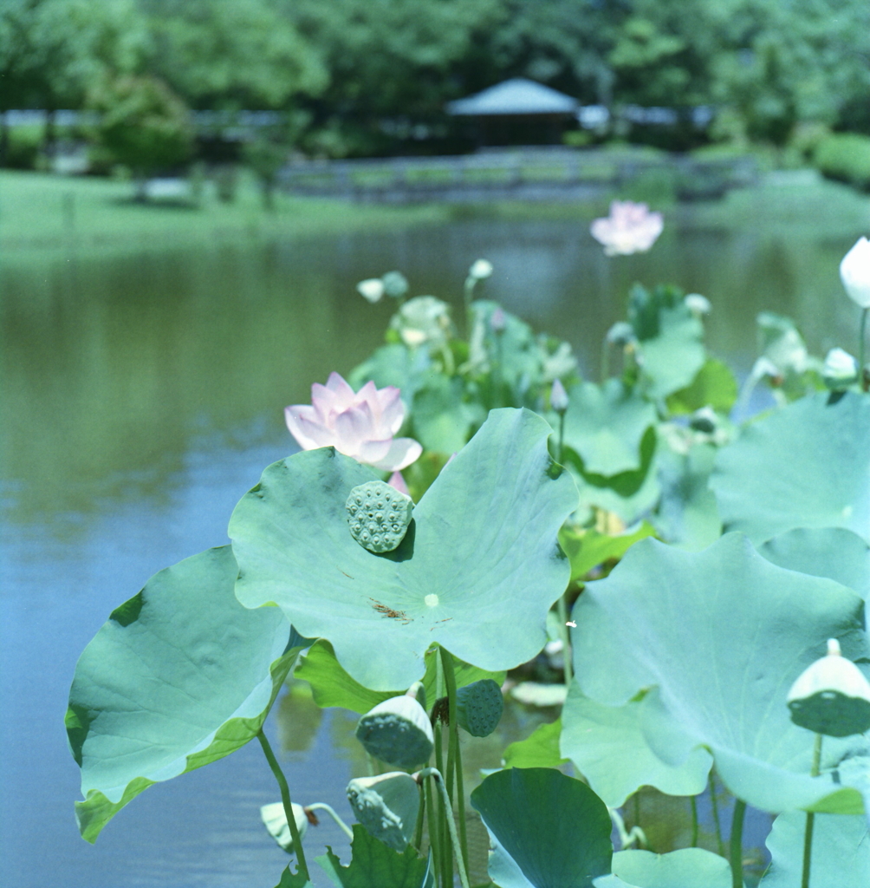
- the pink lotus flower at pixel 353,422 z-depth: 219 centimeters
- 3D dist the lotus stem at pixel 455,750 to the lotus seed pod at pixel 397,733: 32 centimeters
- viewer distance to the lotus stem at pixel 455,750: 209 centimeters
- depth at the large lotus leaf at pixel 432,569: 208 centimeters
